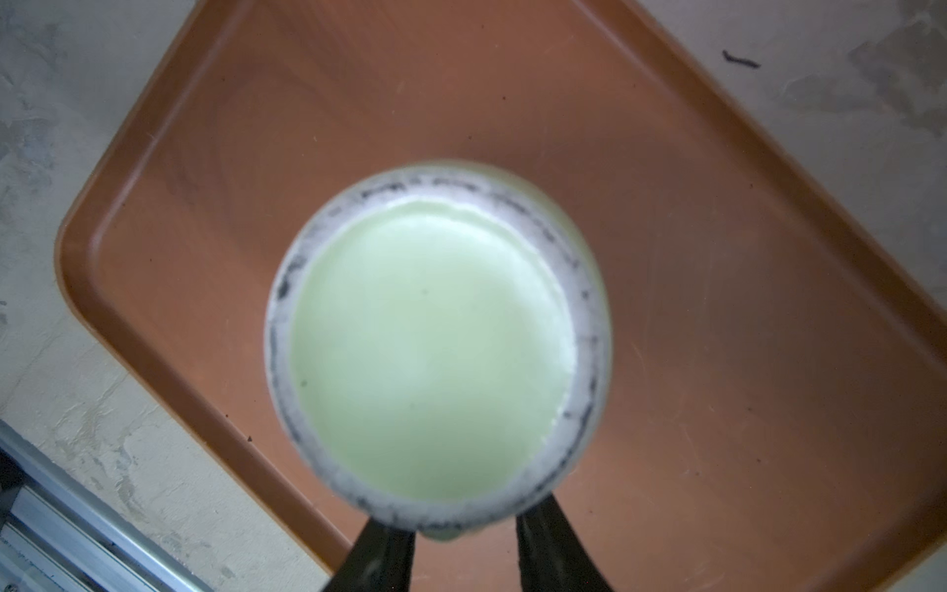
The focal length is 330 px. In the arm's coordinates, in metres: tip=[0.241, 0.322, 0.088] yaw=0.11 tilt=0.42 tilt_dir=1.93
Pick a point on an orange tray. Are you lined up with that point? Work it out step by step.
Orange tray: pixel (761, 473)
Spot straight below the gripper: (479, 393)
Offset right in the picture ≈ 0.128 m
Offset up in the picture ≈ -0.031 m
Picture right, in the arm's axes = (cos(yaw), sin(yaw)) = (cos(0.11), sin(0.11)) = (0.994, 0.110)
Picture up, in the arm's axes = (-sin(yaw), cos(yaw)) = (-0.110, 0.994)
Move = offset right * picture right + offset up * picture up = 0.128 * (0.994, 0.110) + (-0.031) * (-0.110, 0.994) = (0.131, -0.017) m
Target = tip + move = (0.241, 0.322) + (0.131, -0.017) = (0.372, 0.305) m
Length of the move = sqrt(0.131^2 + (-0.017)^2) = 0.132 m
Lined up (within 0.02 m)? 0.132 >= 0.02, so no
